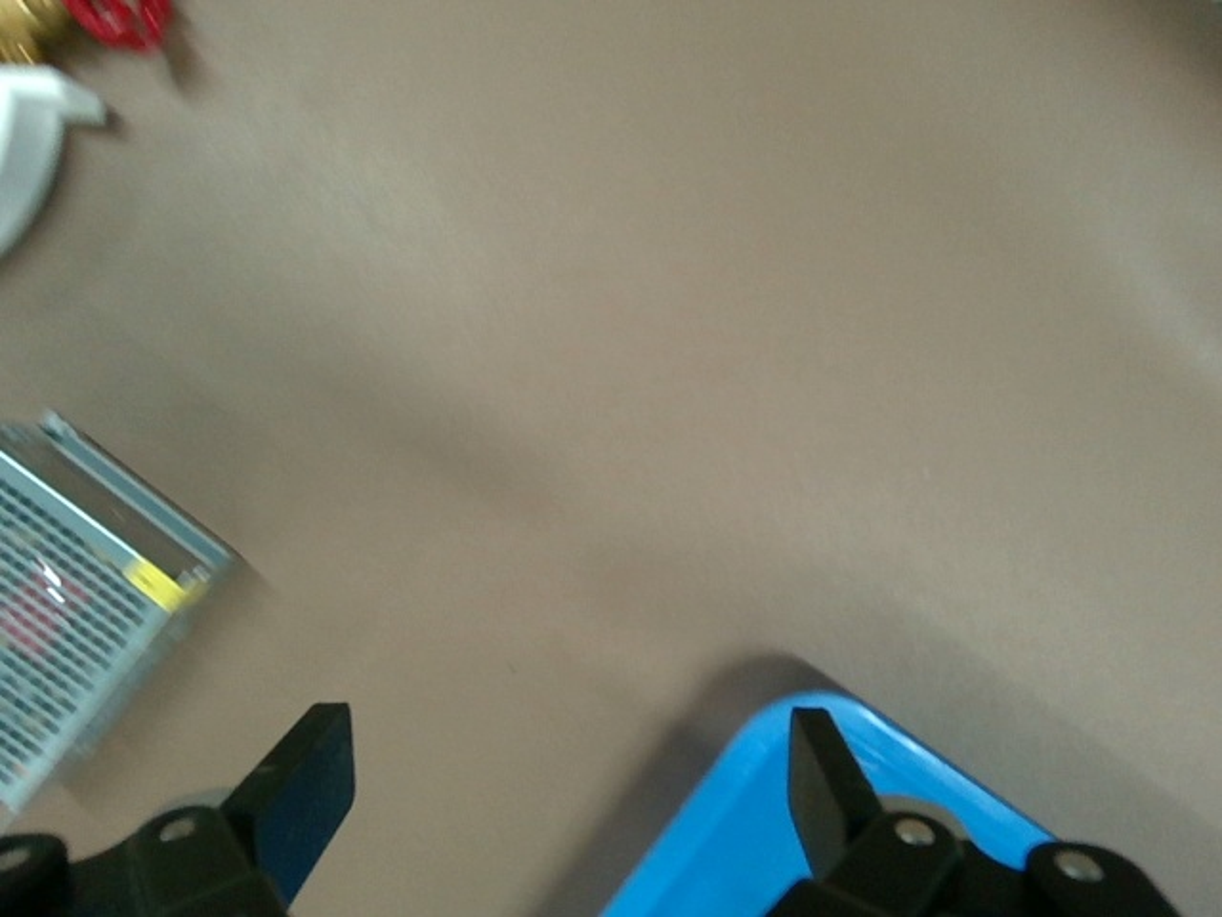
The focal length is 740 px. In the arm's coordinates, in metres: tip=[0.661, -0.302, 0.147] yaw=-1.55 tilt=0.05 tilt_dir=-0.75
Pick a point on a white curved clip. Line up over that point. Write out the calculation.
White curved clip: at (41, 100)
Going straight down, the gripper lands at: (581, 595)
Offset right in the image ≈ -0.198 m
Offset up in the image ≈ 0.198 m
Image right, in the arm's axes = (cos(yaw), sin(yaw)) = (cos(-1.55), sin(-1.55)) = (0.021, -1.000)
Image up, in the arm's axes = (-sin(yaw), cos(yaw)) = (1.000, 0.021)
Move = offset right × image right + offset up × image up = -0.198 × (0.021, -1.000) + 0.198 × (1.000, 0.021) = (0.194, 0.202) m
Goal = tip + move = (0.661, -0.302) + (0.194, 0.202) = (0.855, -0.100) m
Distance to move = √(0.194² + 0.202²) = 0.280 m
Already lined up (within 0.02 m)? 0.280 ≥ 0.02, so no
